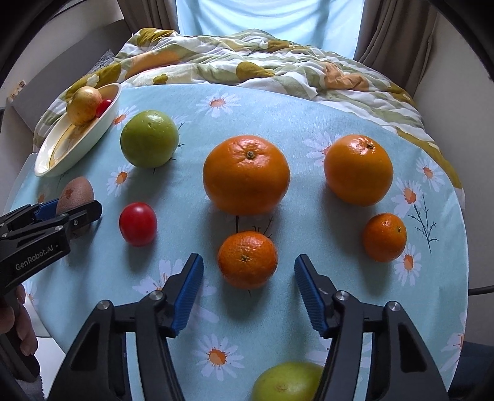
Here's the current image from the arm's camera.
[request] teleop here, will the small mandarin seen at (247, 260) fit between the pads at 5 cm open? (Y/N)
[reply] Y
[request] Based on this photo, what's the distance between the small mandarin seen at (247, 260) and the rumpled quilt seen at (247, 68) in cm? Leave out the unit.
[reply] 64.7
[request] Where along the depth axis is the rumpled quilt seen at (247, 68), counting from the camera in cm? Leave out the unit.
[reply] 50.5
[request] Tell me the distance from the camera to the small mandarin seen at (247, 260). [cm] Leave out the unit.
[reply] 10.0
